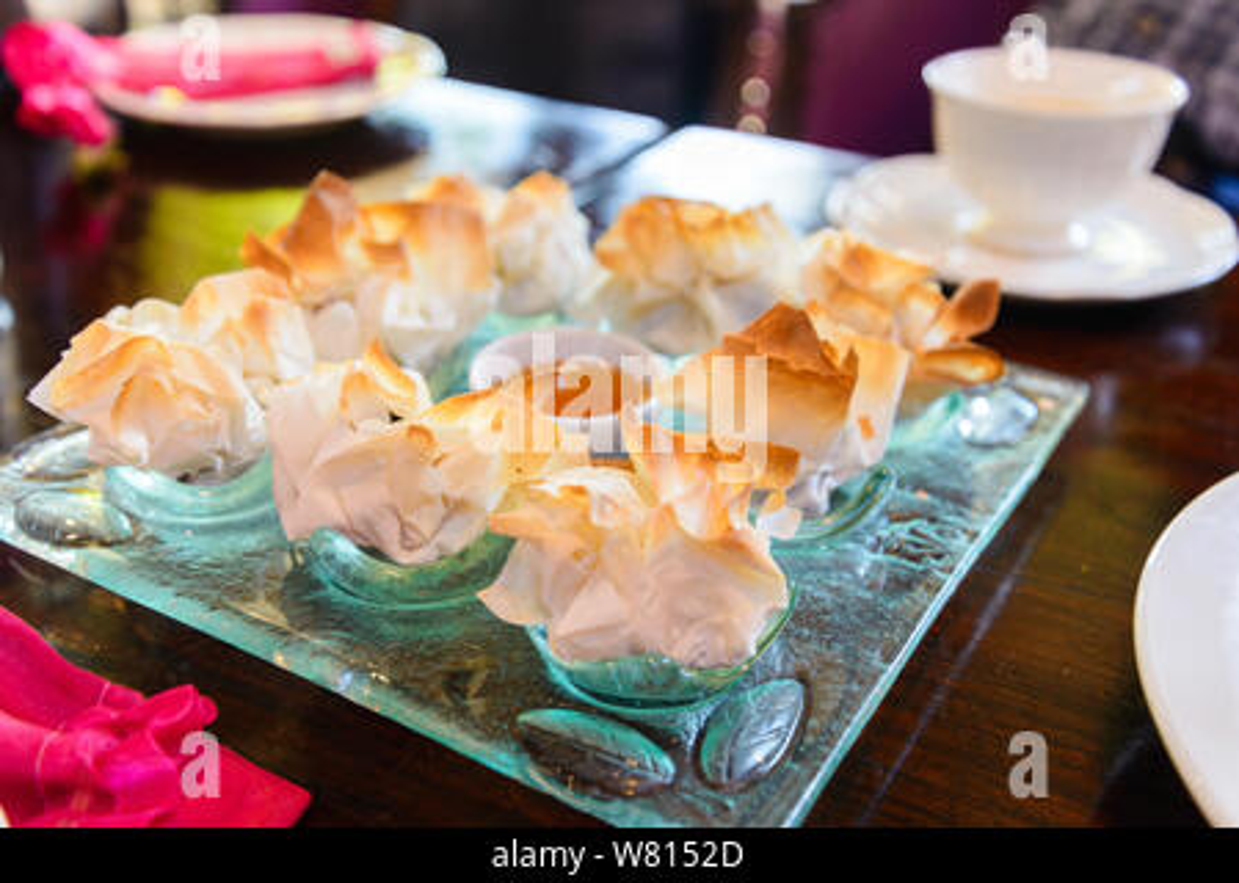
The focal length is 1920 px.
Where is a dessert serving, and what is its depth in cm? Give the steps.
Pixel: (401, 459)
Opposite edges: (274, 453), (578, 459)
Size in pixels = √((578 − 274)² + (459 − 453)²) = 304 px
True size ≈ 7.6 cm
Distance from the camera = focal length × true size / size in pixels = 1920 × 7.6 / 304 = 48.0 cm
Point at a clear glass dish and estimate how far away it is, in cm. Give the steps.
Pixel: (652, 674)
Opposite edges: (553, 680), (776, 638)
Size in pixels = √((776 − 553)² + (680 − 638)²) = 227 px
True size ≈ 5.5 cm
Distance from the camera = focal length × true size / size in pixels = 1920 × 5.5 / 227 = 46.5 cm
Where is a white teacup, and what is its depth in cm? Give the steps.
Pixel: (1047, 139)
Opposite edges: (942, 158), (1185, 100)
Size in pixels = √((1185 − 942)² + (158 − 100)²) = 250 px
True size ≈ 9.0 cm
Distance from the camera = focal length × true size / size in pixels = 1920 × 9.0 / 250 = 69.1 cm
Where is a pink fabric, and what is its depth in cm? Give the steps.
Pixel: (252, 67)
Opposite edges: (117, 75), (379, 56)
Size in pixels = √((379 − 117)² + (75 − 56)²) = 263 px
True size ≈ 11.7 cm
Distance from the camera = focal length × true size / size in pixels = 1920 × 11.7 / 263 = 85.4 cm
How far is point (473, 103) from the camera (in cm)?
89.4
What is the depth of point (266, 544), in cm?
51.1
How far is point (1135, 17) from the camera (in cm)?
111.0
